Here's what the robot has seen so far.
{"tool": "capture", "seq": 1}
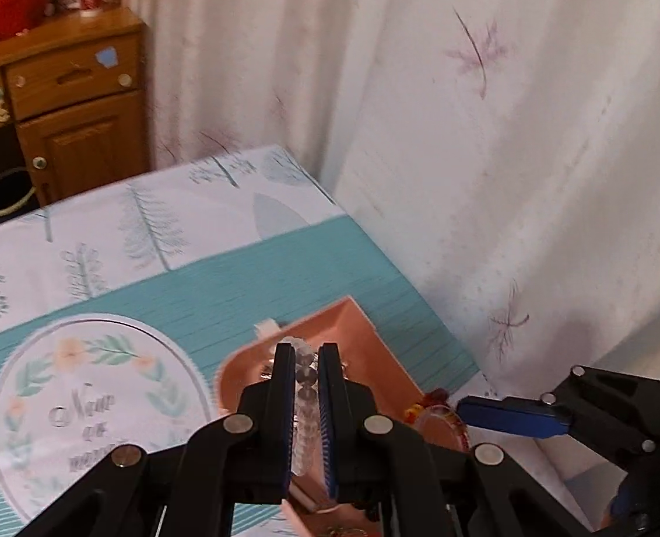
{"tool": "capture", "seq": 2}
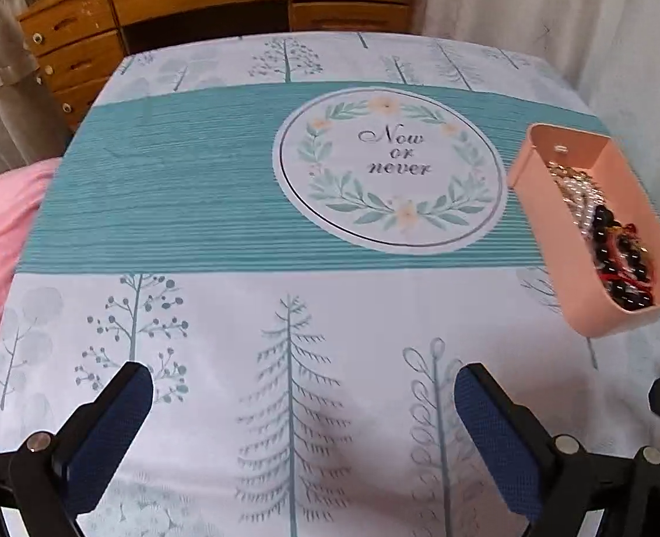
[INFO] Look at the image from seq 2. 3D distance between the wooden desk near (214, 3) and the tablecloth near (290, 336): 94.6 centimetres.
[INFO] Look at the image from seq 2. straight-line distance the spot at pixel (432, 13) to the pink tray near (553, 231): 77.6 centimetres.
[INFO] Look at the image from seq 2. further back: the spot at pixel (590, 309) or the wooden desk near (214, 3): The wooden desk near (214, 3).
